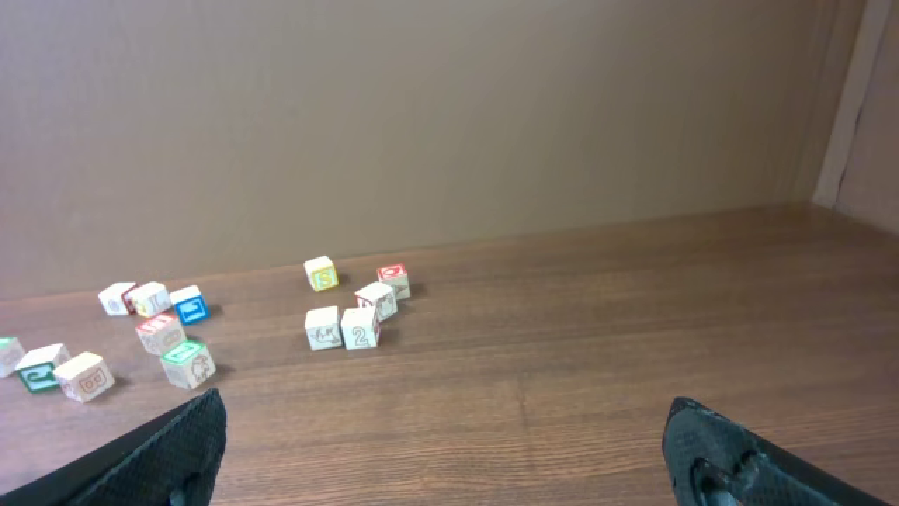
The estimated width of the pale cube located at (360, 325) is 3.5 centimeters.
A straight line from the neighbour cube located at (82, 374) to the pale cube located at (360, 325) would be 25.3 centimeters long.
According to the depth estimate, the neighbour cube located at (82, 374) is 40.9 centimeters from the camera.
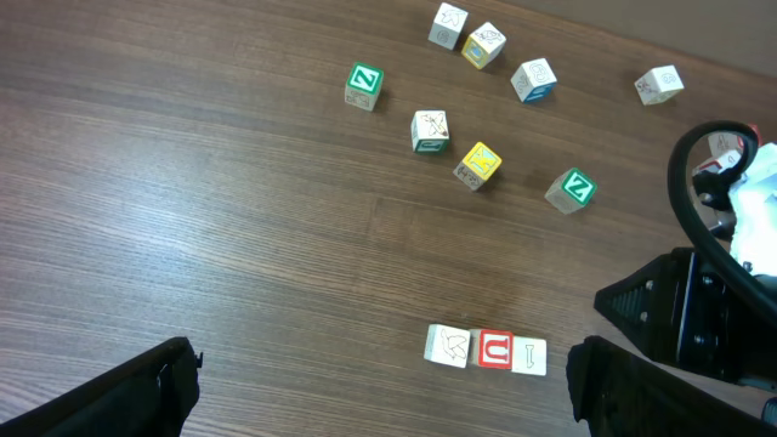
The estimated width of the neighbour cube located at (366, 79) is 3.3 centimeters.
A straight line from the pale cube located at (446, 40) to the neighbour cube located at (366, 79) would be 11.5 centimeters long.
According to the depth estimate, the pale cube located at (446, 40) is 43.1 centimeters from the camera.
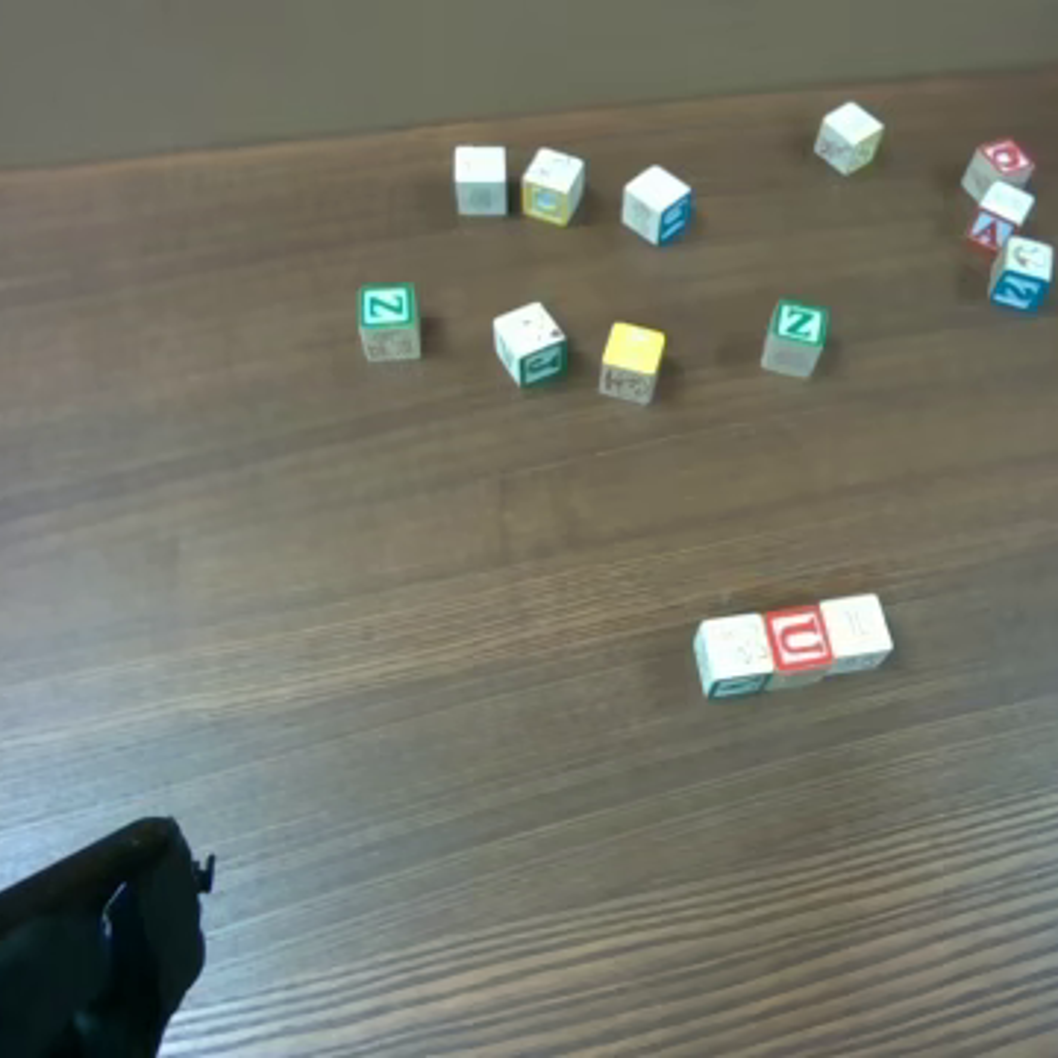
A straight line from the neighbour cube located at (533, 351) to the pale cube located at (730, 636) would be 19.2 centimeters long.
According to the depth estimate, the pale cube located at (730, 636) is 45.6 centimeters from the camera.
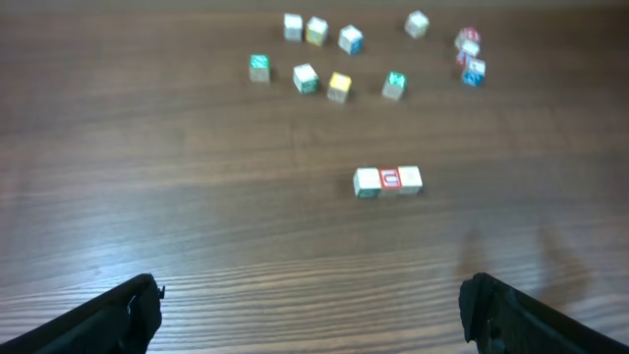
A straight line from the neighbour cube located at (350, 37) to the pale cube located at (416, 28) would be 15.2 centimeters long.
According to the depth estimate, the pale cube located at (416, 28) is 62.9 centimeters from the camera.
